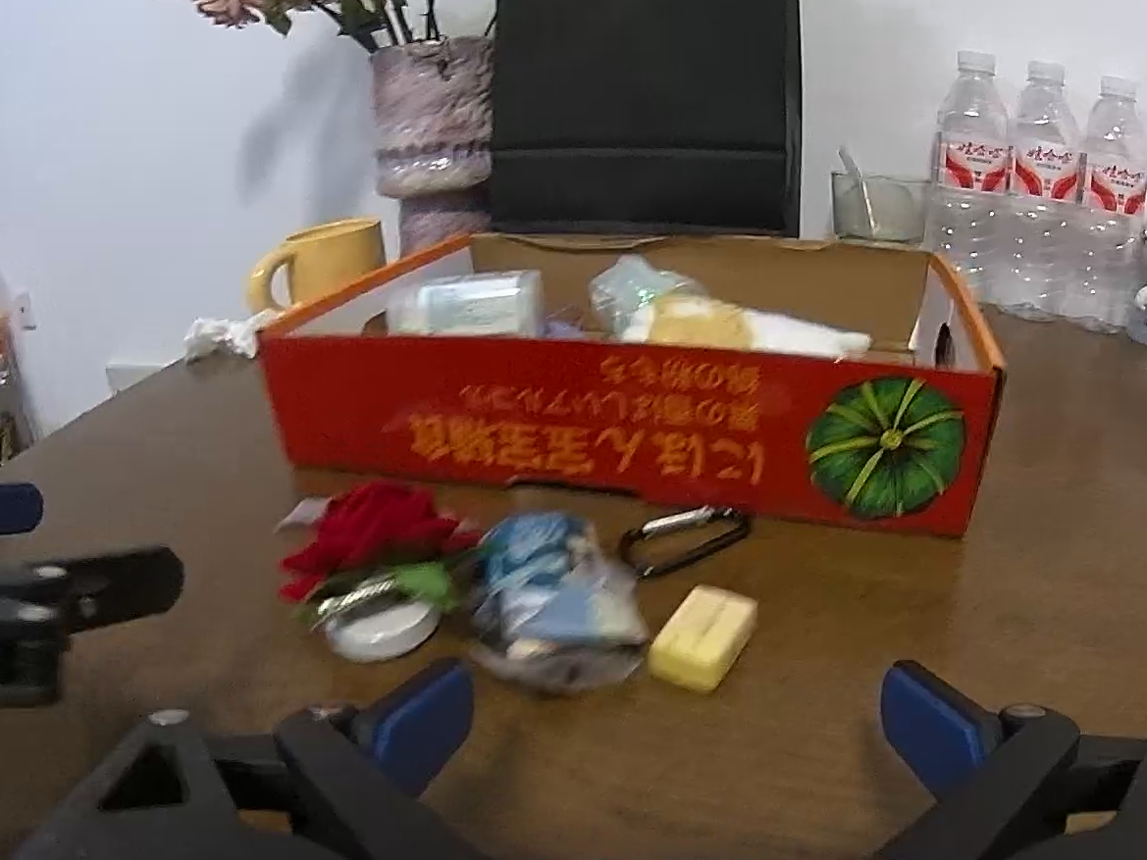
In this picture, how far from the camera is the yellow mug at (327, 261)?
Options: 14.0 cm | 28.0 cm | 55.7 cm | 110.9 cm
55.7 cm
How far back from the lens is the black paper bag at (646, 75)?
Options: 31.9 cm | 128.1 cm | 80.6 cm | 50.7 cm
50.7 cm
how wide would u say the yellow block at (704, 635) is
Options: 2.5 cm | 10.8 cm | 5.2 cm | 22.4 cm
2.5 cm
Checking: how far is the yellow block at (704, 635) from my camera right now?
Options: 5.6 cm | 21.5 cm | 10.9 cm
21.5 cm
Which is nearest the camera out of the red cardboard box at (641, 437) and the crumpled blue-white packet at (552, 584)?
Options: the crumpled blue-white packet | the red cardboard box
the crumpled blue-white packet
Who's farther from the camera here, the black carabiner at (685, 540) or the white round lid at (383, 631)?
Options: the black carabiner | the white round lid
the black carabiner
